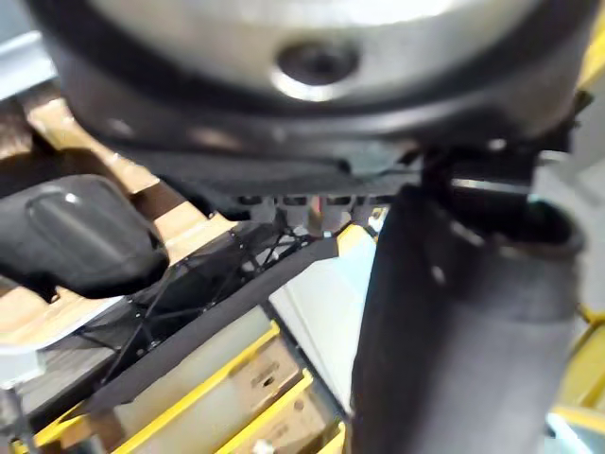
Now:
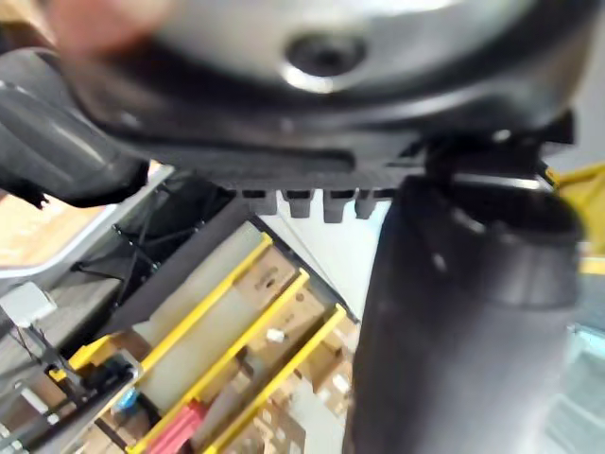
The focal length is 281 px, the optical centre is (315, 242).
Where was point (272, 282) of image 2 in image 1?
[271, 380]
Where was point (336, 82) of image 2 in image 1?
moved
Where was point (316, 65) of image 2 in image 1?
moved
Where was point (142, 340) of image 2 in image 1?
[118, 427]
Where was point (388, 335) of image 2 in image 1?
on the gripper
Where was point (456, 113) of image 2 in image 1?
moved
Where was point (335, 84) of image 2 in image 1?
moved
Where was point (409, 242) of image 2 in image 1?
on the gripper
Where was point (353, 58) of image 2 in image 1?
moved
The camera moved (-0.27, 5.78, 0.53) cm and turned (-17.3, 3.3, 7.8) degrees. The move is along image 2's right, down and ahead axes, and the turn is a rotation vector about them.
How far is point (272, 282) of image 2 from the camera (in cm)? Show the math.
Match in image 1: (271, 380)
Lens distortion: small
With the camera's turn undone = (271, 380) rotated by (17.3, -3.3, -7.8) degrees = (271, 292)
Shift in y = 292 - 282 = 10 px
Pixels from centre = 292 - 242 = 50 px
Depth = (focal length * move down - pixels from centre * move ahead) / shift = (281 * 5.78 - 50 * 0.53) / 10 = (1624.18 - 26.5) / 10 = 1597.68 / 10 = 159.8 cm
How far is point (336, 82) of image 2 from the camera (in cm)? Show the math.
Match in image 1: it moved, so can't triangulate
Depth by eye ≈ 4.2 cm
